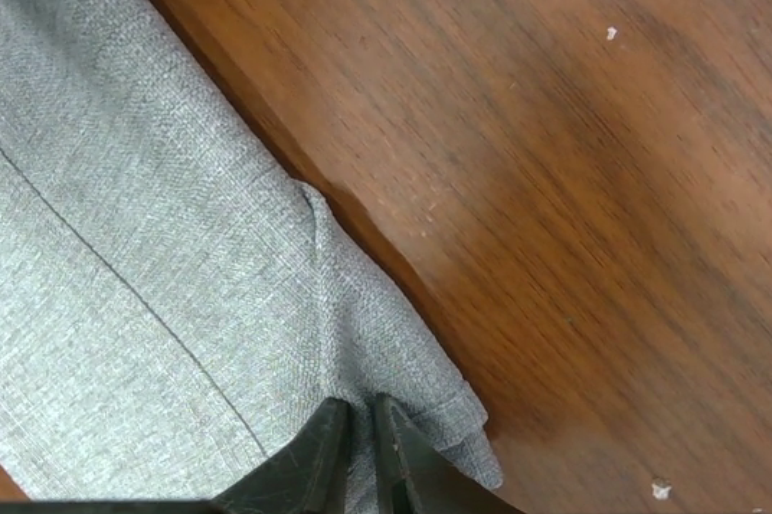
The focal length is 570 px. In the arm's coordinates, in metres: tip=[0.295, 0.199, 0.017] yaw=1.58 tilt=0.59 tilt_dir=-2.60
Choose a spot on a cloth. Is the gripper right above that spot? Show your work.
Cloth: at (134, 305)
Going straight down, the gripper lands at: (360, 408)
Error right in the picture: about -0.073 m
Error up in the picture: about 0.020 m
Picture right, in the arm's axes = (cos(yaw), sin(yaw)) = (cos(1.58), sin(1.58)) = (-0.009, 1.000)
Picture up, in the arm's axes = (-sin(yaw), cos(yaw)) = (-1.000, -0.009)
Move = error right * picture right + error up * picture up = -0.073 * (-0.009, 1.000) + 0.020 * (-1.000, -0.009) = (-0.019, -0.073) m
Target = tip + move = (0.295, 0.199) + (-0.019, -0.073) = (0.276, 0.126) m
Distance to move = sqrt((-0.019)^2 + (-0.073)^2) = 0.075 m
Lined up (within 0.02 m)? 0.075 >= 0.02, so no
